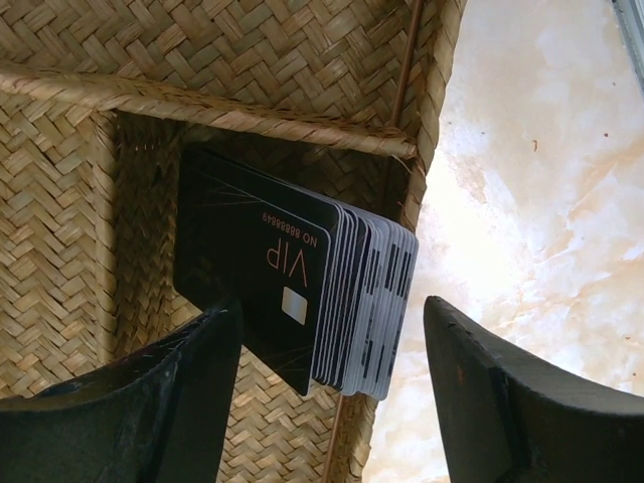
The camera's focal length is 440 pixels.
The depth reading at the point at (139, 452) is 7 centimeters.
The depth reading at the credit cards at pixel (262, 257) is 13 centimeters.
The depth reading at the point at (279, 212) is 12 centimeters.
